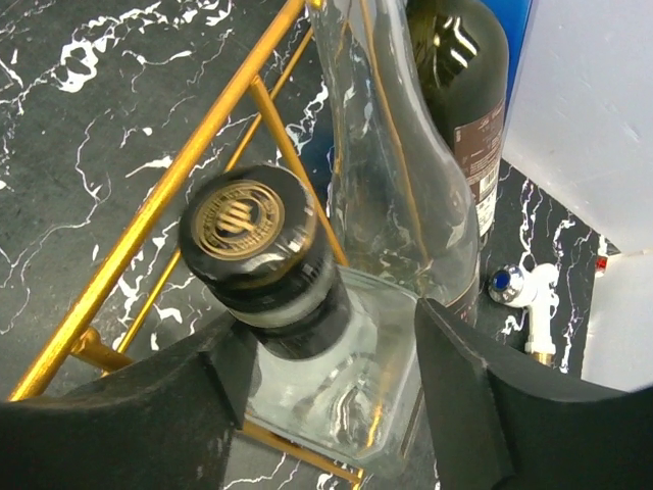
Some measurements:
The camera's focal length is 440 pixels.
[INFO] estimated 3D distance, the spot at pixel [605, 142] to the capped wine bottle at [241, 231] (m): 0.467
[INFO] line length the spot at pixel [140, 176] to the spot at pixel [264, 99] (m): 0.210
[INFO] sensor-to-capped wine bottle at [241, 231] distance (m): 0.087
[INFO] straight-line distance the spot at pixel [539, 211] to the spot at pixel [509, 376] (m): 0.465
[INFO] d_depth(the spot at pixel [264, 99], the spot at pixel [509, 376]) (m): 0.058
